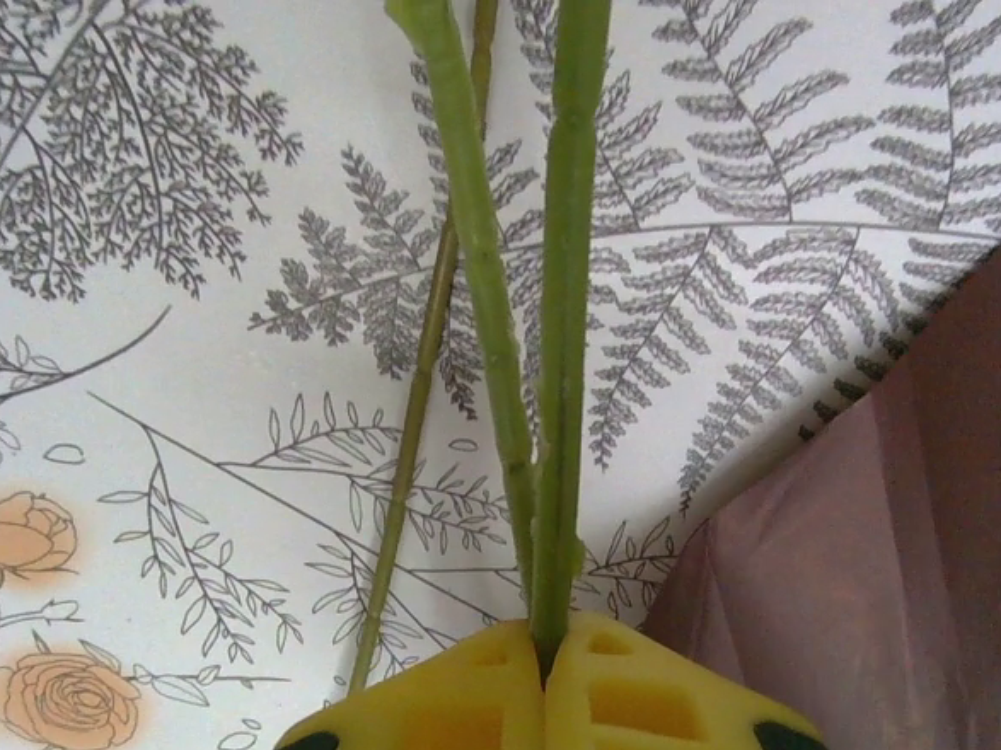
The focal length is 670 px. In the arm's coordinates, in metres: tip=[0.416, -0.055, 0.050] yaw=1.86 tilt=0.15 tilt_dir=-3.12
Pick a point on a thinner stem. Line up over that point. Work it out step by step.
Thinner stem: at (416, 409)
Going straight down, the gripper lands at: (538, 562)
Offset right in the picture ≈ -0.020 m
Offset up in the picture ≈ 0.026 m
Picture right, in the arm's axes = (cos(yaw), sin(yaw)) = (cos(1.86), sin(1.86)) = (-0.285, 0.958)
Picture up, in the arm's axes = (-sin(yaw), cos(yaw)) = (-0.958, -0.285)
Move = offset right · picture right + offset up · picture up = -0.020 · (-0.285, 0.958) + 0.026 · (-0.958, -0.285) = (-0.019, -0.027) m
Goal = tip + move = (0.416, -0.055) + (-0.019, -0.027) = (0.397, -0.082) m
Distance to move = √((-0.019)² + (-0.027)²) = 0.033 m
Lined up before moving (within 0.02 m)? 0.033 ≥ 0.02, so no
